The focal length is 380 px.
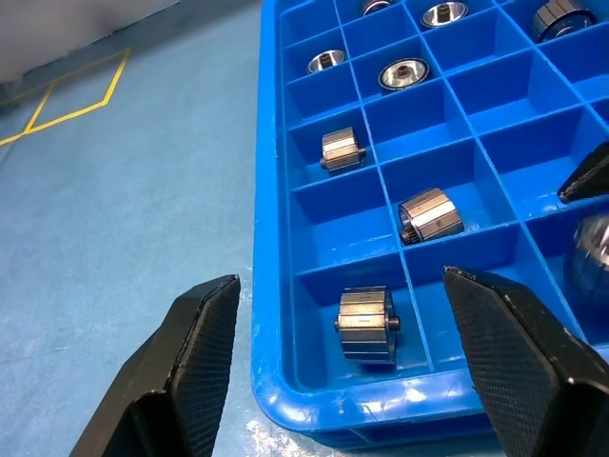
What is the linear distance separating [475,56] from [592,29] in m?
0.072

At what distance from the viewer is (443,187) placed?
21.7 centimetres

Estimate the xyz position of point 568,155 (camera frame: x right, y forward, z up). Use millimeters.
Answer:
(145, 204, 42)

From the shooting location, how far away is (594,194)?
0.139 meters

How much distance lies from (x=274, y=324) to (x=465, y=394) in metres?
0.073

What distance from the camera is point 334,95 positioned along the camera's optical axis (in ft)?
0.905

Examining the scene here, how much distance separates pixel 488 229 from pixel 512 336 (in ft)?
0.332

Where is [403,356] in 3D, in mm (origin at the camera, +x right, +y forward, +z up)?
(47, 180, -60)

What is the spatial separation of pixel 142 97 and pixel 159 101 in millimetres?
39

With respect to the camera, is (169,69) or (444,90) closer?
(444,90)

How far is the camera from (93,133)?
45.2 centimetres

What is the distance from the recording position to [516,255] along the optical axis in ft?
0.559

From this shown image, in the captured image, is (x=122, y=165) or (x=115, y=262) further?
(x=122, y=165)

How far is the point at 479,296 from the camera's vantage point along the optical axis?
3.36 inches

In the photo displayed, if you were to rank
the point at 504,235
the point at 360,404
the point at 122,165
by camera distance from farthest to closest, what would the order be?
the point at 122,165 → the point at 504,235 → the point at 360,404

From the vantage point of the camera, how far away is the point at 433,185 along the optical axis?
0.216 m

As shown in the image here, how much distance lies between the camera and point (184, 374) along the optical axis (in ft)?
0.216

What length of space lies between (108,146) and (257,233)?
0.327 meters

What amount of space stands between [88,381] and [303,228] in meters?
0.183

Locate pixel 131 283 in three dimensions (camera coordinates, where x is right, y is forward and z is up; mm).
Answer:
(-132, 285, -39)

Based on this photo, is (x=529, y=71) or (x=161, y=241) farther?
(x=161, y=241)

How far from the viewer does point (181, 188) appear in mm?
327

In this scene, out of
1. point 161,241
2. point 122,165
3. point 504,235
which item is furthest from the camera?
point 122,165
